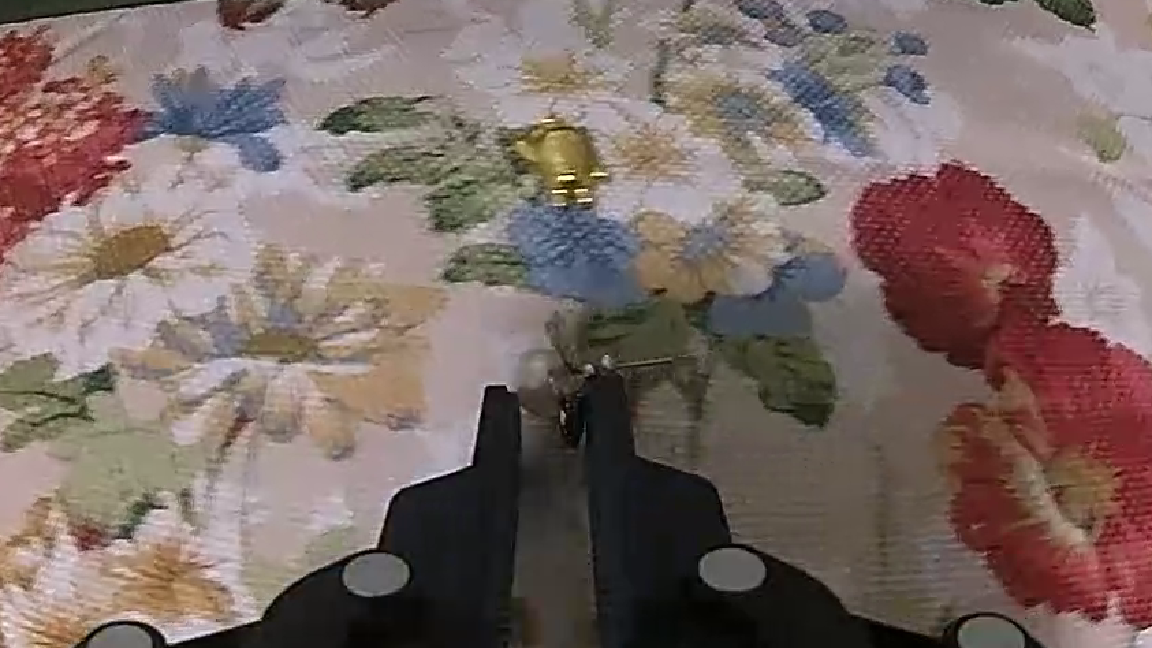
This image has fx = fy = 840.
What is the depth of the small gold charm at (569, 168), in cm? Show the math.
True span: about 1.9 cm
Edges: (534, 125), (593, 199)
Span in the image = sqrt((593 - 534)^2 + (199 - 125)^2) = 95 px
Distance from the camera = focal length * true span / span in the image = 840 * 1.9 / 95 = 16.8 cm
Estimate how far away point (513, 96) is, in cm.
17.7
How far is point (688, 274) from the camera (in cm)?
14.8
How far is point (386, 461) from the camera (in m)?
0.125
